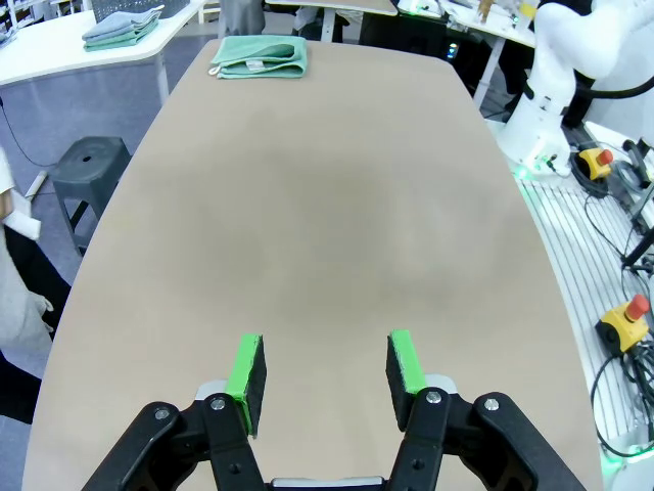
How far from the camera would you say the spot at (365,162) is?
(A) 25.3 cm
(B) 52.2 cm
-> (B)
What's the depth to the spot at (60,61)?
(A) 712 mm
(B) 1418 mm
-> (A)
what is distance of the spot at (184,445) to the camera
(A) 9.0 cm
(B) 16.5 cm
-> (A)
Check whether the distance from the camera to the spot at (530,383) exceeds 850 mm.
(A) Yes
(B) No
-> (B)
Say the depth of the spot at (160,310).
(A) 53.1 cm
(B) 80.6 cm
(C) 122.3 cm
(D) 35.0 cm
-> (D)
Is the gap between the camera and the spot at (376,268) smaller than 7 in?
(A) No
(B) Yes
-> (A)
